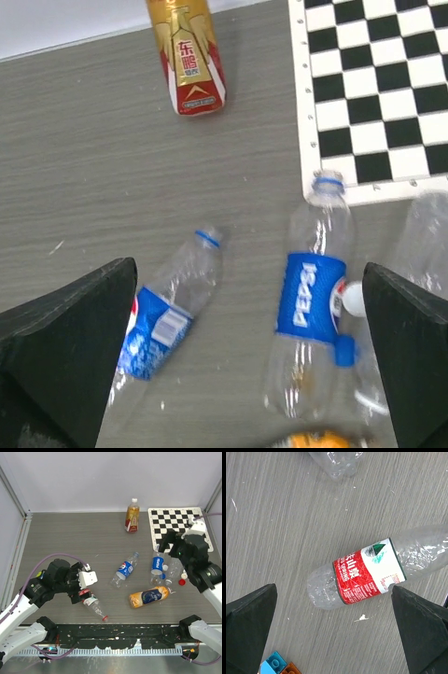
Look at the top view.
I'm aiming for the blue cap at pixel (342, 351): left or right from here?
Right.
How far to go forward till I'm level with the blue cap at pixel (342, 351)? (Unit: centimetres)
About 6.5 centimetres.
